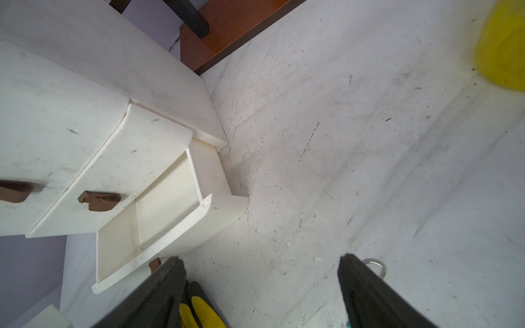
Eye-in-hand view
lateral correction for the drawer near (184, 226) - 8.8 centimetres to the left.
sensor-to-drawer near (184, 226) distance - 21.6 centimetres.
